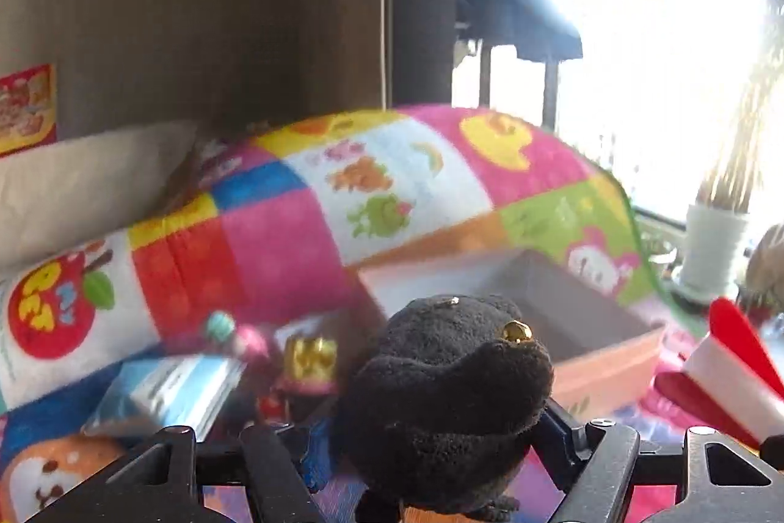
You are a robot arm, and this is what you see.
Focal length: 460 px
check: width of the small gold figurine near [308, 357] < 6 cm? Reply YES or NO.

YES

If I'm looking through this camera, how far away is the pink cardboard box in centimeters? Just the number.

30.8

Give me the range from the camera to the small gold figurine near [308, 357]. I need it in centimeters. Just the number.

33.1

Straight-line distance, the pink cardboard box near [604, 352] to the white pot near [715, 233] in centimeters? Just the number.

158.9

